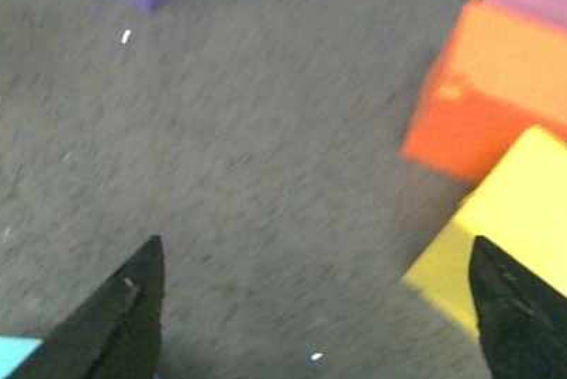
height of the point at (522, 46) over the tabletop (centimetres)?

6.6 cm

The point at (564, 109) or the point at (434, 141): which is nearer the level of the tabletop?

the point at (434, 141)

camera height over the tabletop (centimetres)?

24.3 cm

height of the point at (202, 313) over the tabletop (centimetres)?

0.0 cm

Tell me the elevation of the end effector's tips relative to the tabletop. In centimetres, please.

15.0 cm

